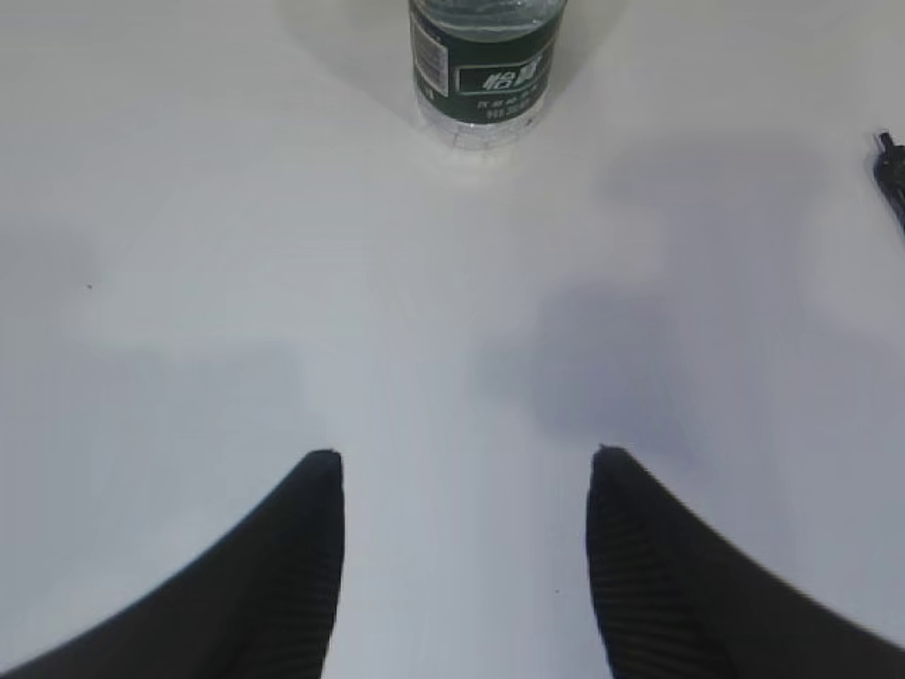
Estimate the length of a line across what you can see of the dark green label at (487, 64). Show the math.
Actual span ~ 5.5 cm
Opposite edges: (414, 59), (550, 70)
Span in the image = sqrt((550 - 414)**2 + (70 - 59)**2) = 136 px
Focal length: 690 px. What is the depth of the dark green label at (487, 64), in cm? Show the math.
Distance from the camera = focal length * actual span / span in the image = 690 * 5.5 / 136 = 27.9 cm
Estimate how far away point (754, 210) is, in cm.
31.9
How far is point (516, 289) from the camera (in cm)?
30.8
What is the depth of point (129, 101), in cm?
33.4
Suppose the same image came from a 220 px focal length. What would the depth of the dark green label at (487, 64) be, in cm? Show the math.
Distance from the camera = focal length * actual span / span in the image = 220 * 5.5 / 136 = 8.9 cm
